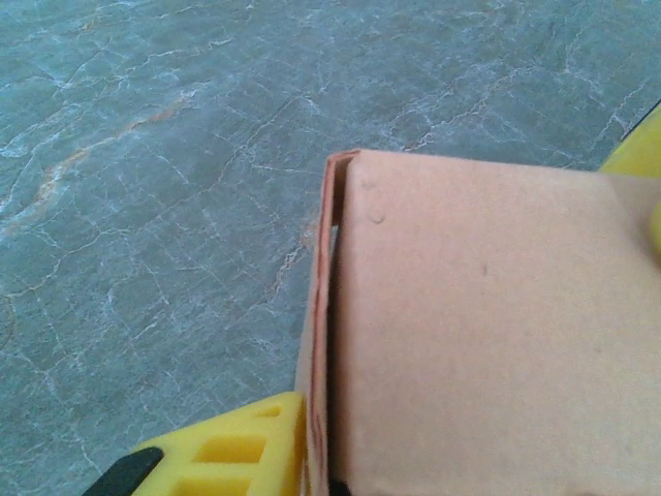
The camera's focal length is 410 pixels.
The photo places the point at [38, 352] at a depth of 13.4 centimeters.
Seen from the camera, the point at [559, 125] lies at a depth of 22.5 centimeters.
From where the picture was taken, the point at [334, 86] is about 22.3 centimeters away.
The range from the camera to the point at [175, 27] is 23.8 centimeters.
The distance from the camera to the point at [89, 132] is 18.8 centimeters.
From the camera's viewpoint, the closer of the point at [646, 24] and the point at [167, 255] is the point at [167, 255].
The actual distance between the point at [646, 24] and the point at [89, 132] is close to 37.9 centimeters.
